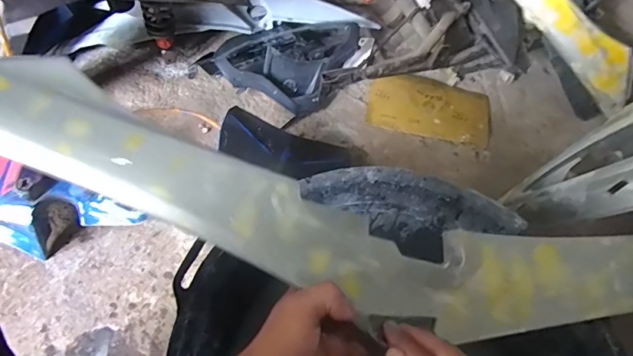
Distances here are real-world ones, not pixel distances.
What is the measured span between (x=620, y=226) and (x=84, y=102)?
23.65 inches

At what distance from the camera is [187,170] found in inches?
12.00

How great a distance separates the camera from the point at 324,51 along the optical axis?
881 mm

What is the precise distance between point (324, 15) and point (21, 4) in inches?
23.35

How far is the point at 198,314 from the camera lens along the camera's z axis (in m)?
0.526

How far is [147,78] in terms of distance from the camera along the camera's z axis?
3.014 ft

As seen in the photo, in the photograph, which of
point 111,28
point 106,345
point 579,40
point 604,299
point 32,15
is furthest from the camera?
point 111,28

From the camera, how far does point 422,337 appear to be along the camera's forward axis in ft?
1.118

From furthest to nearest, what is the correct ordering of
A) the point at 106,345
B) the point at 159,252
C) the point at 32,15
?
the point at 159,252 → the point at 106,345 → the point at 32,15

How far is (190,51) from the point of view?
0.971 meters

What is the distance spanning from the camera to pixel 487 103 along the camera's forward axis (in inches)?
37.00

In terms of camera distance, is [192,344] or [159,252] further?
[159,252]

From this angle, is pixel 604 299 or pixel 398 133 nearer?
pixel 604 299

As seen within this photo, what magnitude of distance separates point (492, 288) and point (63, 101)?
389 millimetres

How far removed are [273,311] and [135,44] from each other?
2.689 feet

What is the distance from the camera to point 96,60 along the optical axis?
920 mm

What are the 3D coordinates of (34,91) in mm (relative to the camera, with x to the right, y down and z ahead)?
(-198, -60, 280)

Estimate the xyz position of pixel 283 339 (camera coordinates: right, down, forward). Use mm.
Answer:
(-25, 110, 312)

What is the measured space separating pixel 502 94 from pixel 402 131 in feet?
0.774

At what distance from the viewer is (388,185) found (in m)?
0.602

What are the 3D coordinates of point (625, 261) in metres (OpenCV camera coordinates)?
(0.315, 0.083, 0.519)

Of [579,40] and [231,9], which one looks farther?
[231,9]

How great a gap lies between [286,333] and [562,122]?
0.810 meters
